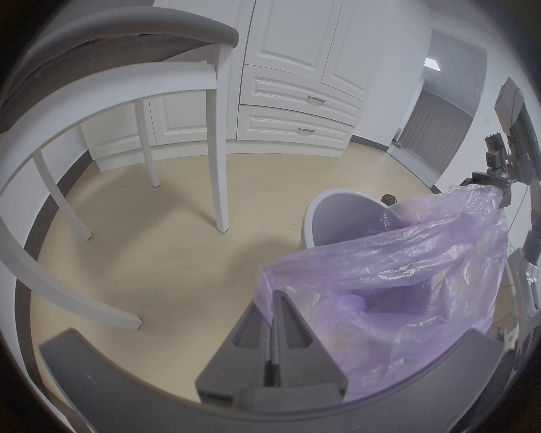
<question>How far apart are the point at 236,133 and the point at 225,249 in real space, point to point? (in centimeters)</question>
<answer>58.9 cm.</answer>
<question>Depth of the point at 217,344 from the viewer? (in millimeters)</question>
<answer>228 mm.</answer>
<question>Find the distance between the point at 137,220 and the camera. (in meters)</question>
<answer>0.376 m.</answer>
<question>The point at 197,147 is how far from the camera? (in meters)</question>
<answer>0.659 m.</answer>
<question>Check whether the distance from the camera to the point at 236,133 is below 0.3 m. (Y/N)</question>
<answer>N.</answer>
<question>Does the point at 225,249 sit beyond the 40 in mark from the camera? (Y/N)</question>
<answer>N.</answer>
